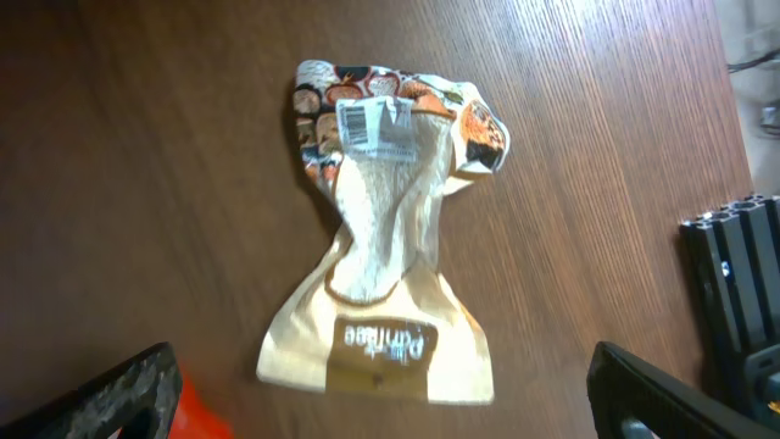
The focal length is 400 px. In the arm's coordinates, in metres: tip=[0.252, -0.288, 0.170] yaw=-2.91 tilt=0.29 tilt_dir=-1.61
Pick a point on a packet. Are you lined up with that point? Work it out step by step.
Packet: at (374, 334)
Going straight down, the gripper lands at: (367, 235)
Error right in the picture: about 0.004 m
Error up in the picture: about -0.064 m
Picture right, in the arm's axes = (cos(yaw), sin(yaw)) = (cos(-2.91), sin(-2.91)) = (-0.973, -0.230)
Picture up, in the arm's axes = (-sin(yaw), cos(yaw)) = (0.230, -0.973)
Move = error right * picture right + error up * picture up = 0.004 * (-0.973, -0.230) + (-0.064) * (0.230, -0.973) = (-0.019, 0.061) m
Target = tip + move = (0.252, -0.288) + (-0.019, 0.061) = (0.233, -0.227) m
Length of the move = sqrt((-0.019)^2 + 0.061^2) = 0.064 m
Lined up (within 0.02 m)? 0.064 >= 0.02, so no
